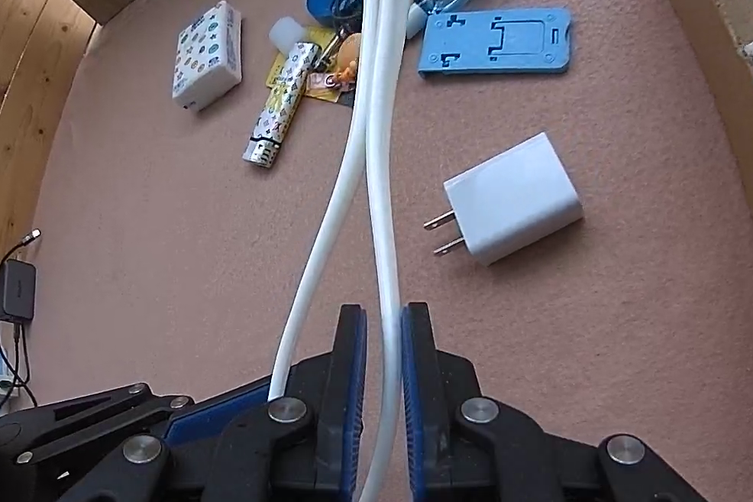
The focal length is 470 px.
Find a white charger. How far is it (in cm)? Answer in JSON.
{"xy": [513, 199], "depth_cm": 17.2}
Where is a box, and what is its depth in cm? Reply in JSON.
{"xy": [208, 46], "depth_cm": 30.6}
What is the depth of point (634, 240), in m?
0.164
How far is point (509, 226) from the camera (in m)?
0.170
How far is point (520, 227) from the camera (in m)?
0.168
